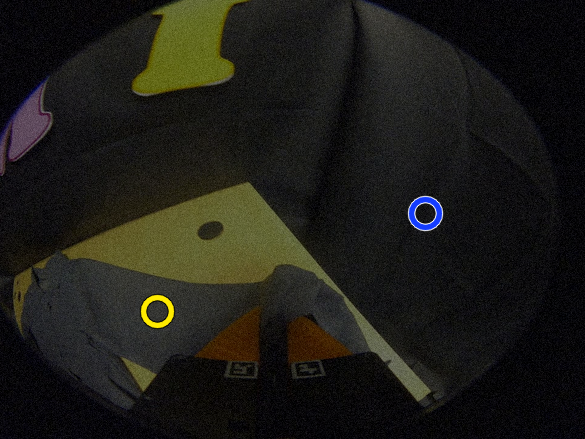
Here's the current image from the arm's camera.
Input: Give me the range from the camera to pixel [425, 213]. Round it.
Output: around 17 in
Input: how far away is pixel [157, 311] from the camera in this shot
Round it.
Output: around 8 in
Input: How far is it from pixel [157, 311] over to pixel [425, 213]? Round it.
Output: around 24 in
